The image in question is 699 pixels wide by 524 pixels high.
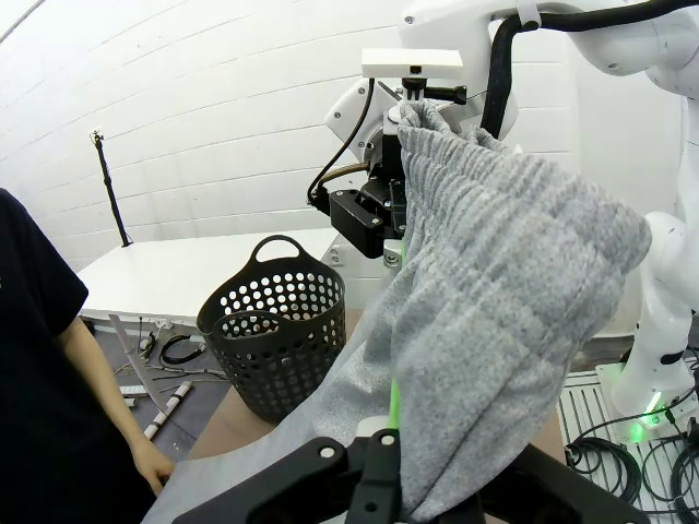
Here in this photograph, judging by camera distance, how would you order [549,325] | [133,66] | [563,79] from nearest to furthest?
[549,325]
[563,79]
[133,66]

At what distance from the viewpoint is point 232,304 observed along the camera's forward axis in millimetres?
690

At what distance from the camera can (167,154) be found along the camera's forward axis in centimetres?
185.6

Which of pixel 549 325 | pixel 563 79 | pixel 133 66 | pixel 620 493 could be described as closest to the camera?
pixel 549 325

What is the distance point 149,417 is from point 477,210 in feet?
7.098

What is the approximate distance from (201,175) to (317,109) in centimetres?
69.0

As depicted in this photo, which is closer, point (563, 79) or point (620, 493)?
point (620, 493)

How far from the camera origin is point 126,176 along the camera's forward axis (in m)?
1.970

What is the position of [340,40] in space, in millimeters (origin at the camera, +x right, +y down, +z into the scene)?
(-33, -953, 1480)

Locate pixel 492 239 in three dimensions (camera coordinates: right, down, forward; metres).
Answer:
(0.031, -0.006, 0.081)

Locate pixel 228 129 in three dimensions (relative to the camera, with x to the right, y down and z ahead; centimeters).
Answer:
(-56.4, -65.2, 173.6)

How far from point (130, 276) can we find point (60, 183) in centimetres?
148.2

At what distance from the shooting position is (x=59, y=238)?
7.657 feet

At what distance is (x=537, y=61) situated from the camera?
1.349 metres

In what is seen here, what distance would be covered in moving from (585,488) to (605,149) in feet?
5.869

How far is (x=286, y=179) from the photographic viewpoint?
1.785m

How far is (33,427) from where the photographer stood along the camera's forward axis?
365mm

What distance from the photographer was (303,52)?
60.12 inches

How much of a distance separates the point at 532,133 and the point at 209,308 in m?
1.472

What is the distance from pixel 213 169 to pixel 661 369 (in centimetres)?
191.7

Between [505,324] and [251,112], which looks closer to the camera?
[505,324]

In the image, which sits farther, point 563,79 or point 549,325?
point 563,79

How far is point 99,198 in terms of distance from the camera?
6.812 feet
